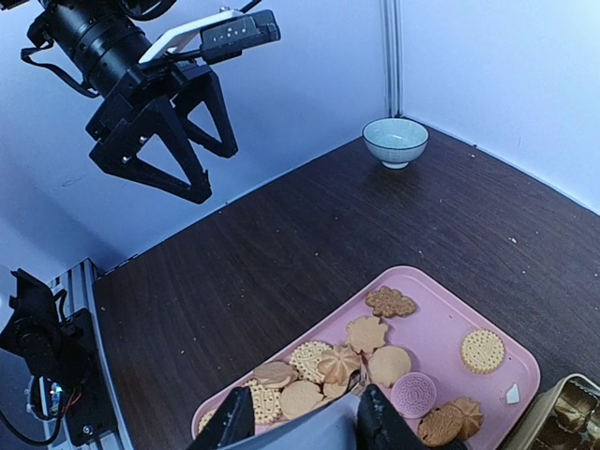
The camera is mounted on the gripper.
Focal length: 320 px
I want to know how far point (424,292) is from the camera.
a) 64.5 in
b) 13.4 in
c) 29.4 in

b

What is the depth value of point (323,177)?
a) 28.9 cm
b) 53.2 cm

b

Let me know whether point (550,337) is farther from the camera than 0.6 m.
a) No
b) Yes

a

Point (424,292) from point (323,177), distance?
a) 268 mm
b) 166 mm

a

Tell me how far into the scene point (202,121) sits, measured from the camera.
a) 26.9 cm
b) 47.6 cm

b

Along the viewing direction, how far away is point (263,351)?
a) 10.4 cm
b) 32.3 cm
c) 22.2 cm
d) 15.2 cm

b

